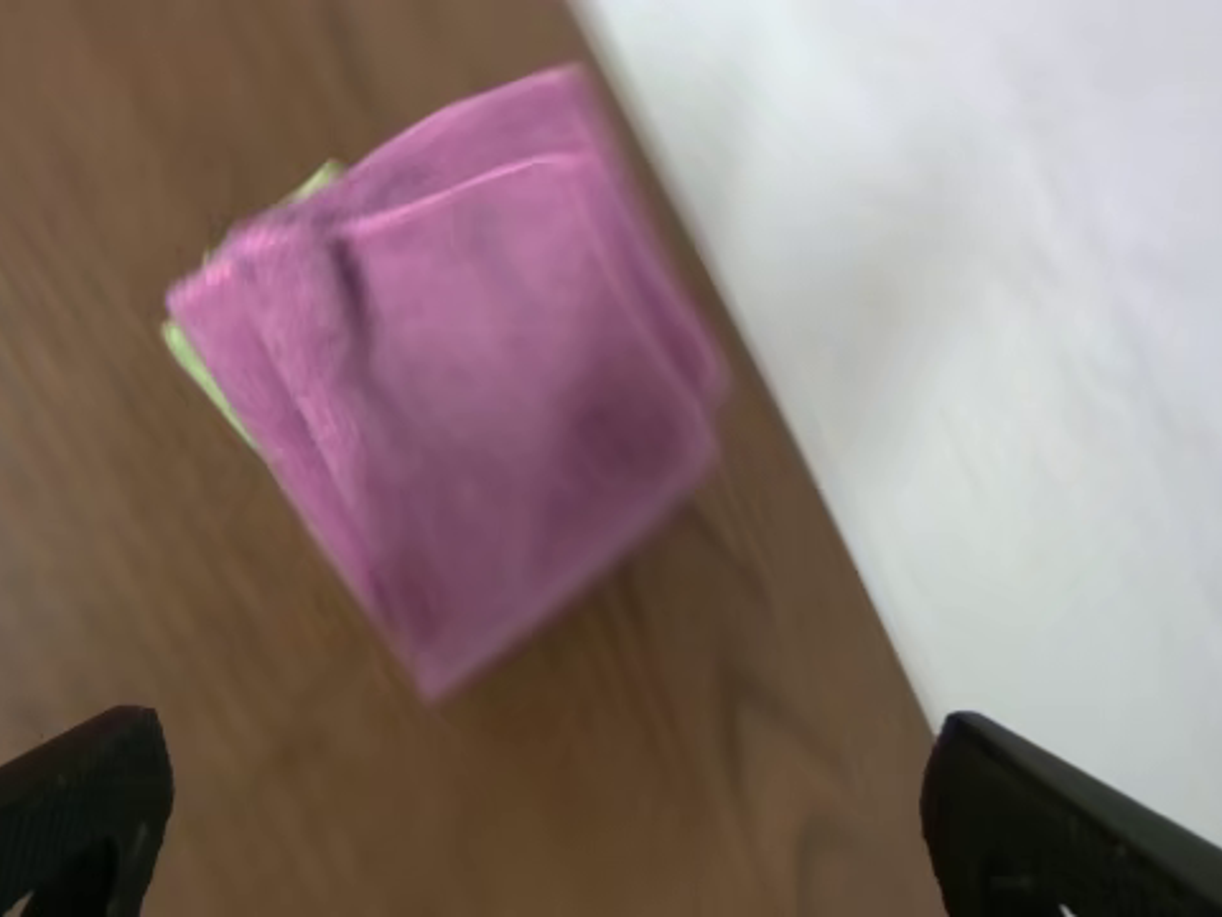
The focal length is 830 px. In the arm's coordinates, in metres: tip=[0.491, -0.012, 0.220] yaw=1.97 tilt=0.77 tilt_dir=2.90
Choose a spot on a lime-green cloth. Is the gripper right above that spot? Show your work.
Lime-green cloth: pixel (332, 169)
Where the gripper would land: (208, 628)
Gap right in the image ≈ 0.035 m
Gap up in the image ≈ 0.182 m
Image right, in the arm's axes = (cos(yaw), sin(yaw)) = (cos(1.97), sin(1.97)) = (-0.389, 0.921)
Image up, in the arm's axes = (-sin(yaw), cos(yaw)) = (-0.921, -0.389)
Move = gap right · image right + gap up · image up = 0.035 · (-0.389, 0.921) + 0.182 · (-0.921, -0.389) = (-0.181, -0.039) m
Target = tip + move = (0.491, -0.012) + (-0.181, -0.039) = (0.310, -0.051) m
Length of the move = √((-0.181)² + (-0.039)²) = 0.185 m
Lined up (within 0.02 m)? 0.185 ≥ 0.02, so no
